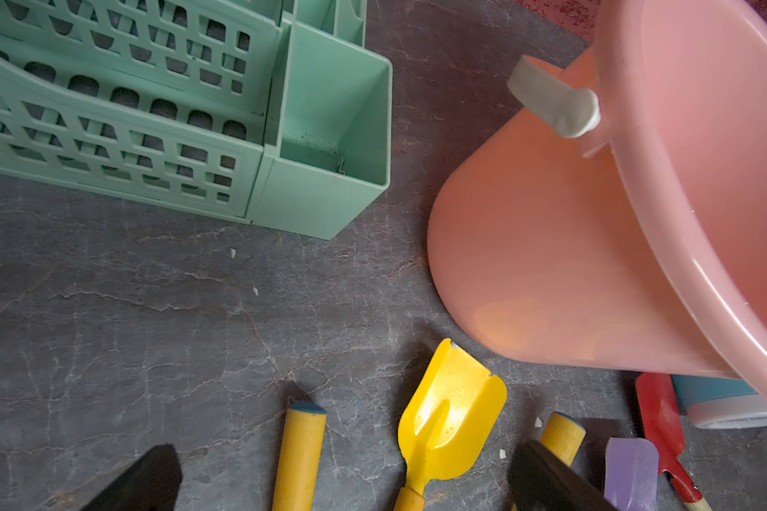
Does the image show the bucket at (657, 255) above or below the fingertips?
above
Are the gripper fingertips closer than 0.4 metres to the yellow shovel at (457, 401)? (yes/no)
yes
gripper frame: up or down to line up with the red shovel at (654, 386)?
down
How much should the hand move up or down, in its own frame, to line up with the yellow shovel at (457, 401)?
down by 0.123 metres
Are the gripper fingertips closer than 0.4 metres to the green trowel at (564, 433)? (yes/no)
yes
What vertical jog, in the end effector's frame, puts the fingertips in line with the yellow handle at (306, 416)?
down by 0.086 metres
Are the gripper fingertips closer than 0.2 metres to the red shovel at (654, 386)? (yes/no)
no
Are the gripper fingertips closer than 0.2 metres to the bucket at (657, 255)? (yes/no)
yes
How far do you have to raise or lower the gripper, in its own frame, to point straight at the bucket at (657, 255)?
up by 0.035 metres
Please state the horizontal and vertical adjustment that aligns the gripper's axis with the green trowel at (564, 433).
right by 0.172 metres / down by 0.147 metres
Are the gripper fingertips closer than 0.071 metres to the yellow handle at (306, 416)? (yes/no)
no
